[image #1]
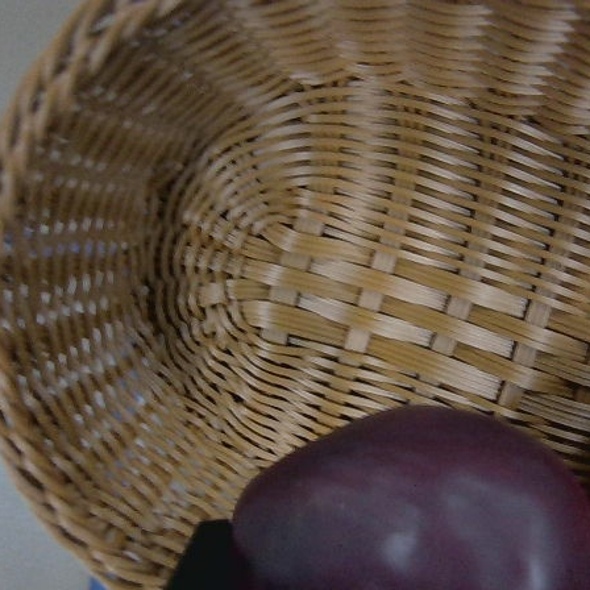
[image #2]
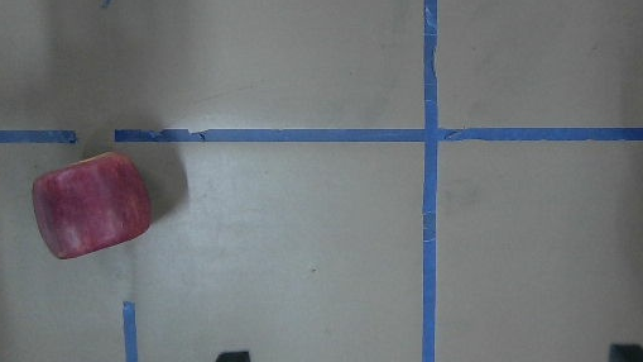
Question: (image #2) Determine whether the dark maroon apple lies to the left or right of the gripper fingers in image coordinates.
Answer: left

